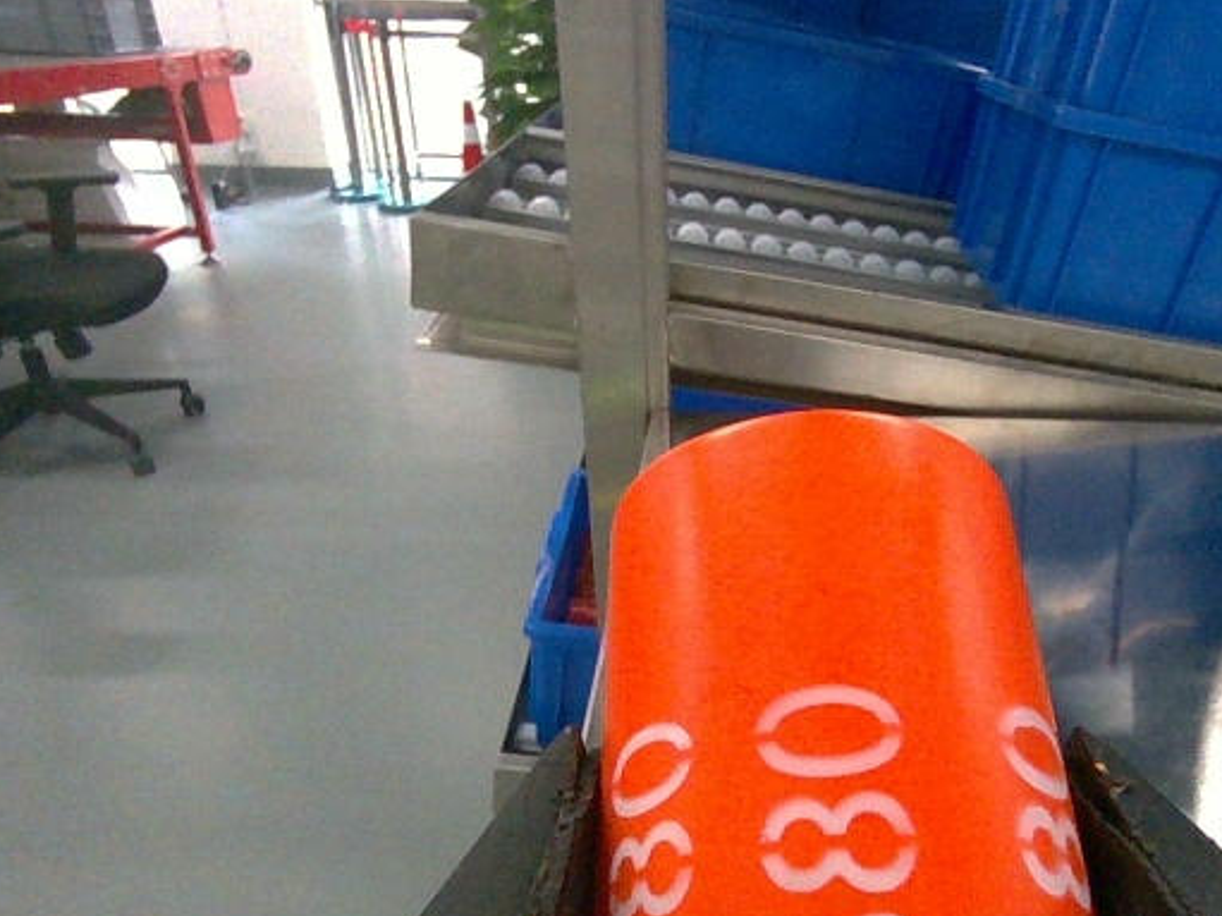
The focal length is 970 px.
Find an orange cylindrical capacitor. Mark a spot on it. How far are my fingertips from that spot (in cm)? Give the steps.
Where the fingertips would meet: pixel (826, 770), depth ≈ 10.0 cm
Orange cylindrical capacitor: pixel (809, 558), depth ≈ 8.5 cm
Forward = object depth - fingertip depth = 8.5 - 10.0 = -1.5 cm
Right of the fingertips ≈ -0.3 cm
Down from the fingertips ≈ -2.2 cm
Distance = √(forward² + right² + down²) = √((-1.5)² + (-0.3)² + (-2.2)²) = 2.7 cm
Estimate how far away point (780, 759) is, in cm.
7.6
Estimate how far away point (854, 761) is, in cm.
7.6
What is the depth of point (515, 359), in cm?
76.4
